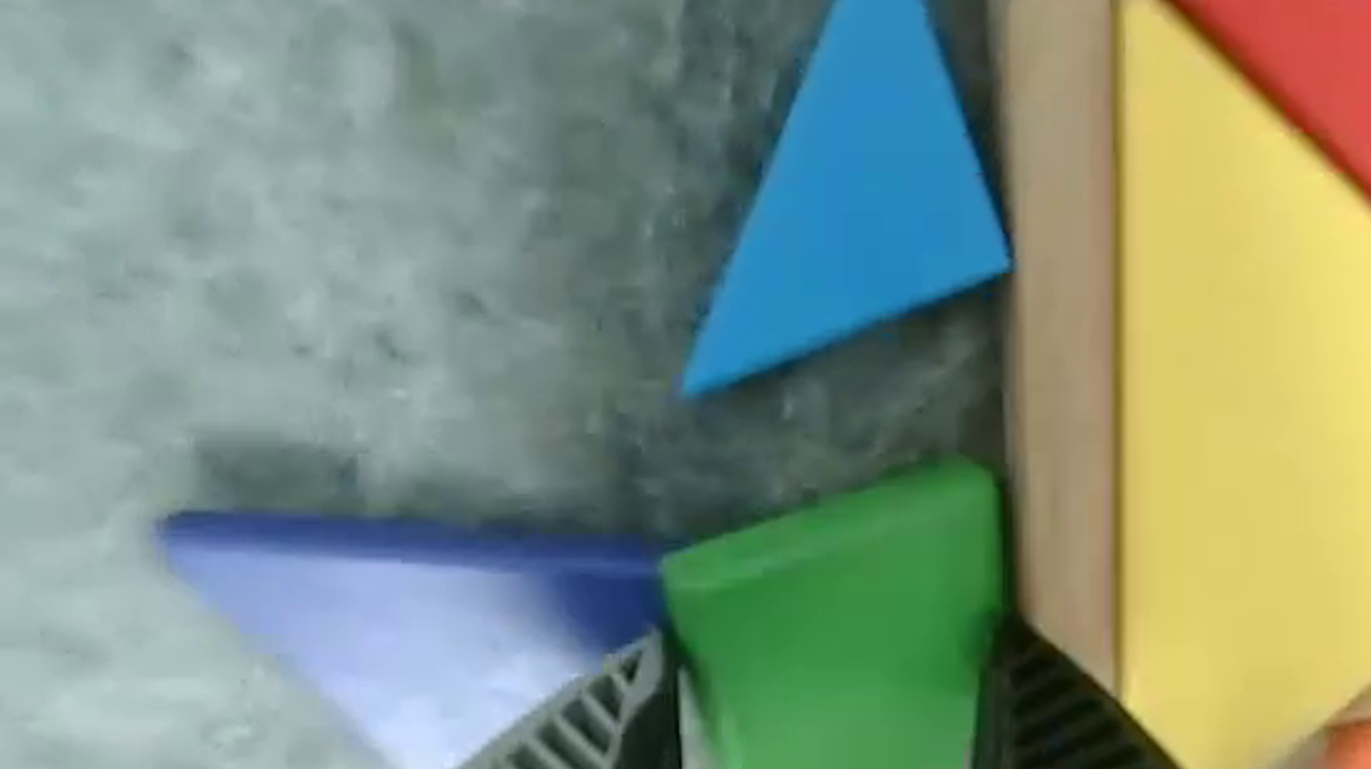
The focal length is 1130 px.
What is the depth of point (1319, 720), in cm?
12.2
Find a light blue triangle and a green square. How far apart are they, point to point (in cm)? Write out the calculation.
Light blue triangle: at (865, 181), depth ≈ 10.1 cm
Green square: at (838, 650), depth ≈ 11.4 cm
Gap across the image ≈ 4.3 cm
Depth gap = 11.4 − 10.1 = 1.3 cm
Distance = √(gap across the image² + depth gap²) = √(4.3² + 1.3²) = 4.5 cm
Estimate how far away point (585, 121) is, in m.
0.108
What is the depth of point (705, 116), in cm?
10.7
